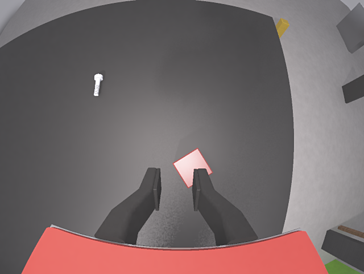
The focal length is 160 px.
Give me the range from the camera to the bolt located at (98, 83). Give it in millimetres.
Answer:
229 mm
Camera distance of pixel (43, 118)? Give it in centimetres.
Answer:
23.2 cm
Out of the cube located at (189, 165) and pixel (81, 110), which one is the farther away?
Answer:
pixel (81, 110)
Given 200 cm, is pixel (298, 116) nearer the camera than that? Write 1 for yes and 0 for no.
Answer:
1
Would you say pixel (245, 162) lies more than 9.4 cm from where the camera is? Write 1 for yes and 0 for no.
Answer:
1
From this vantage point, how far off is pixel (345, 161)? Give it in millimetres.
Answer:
966 mm
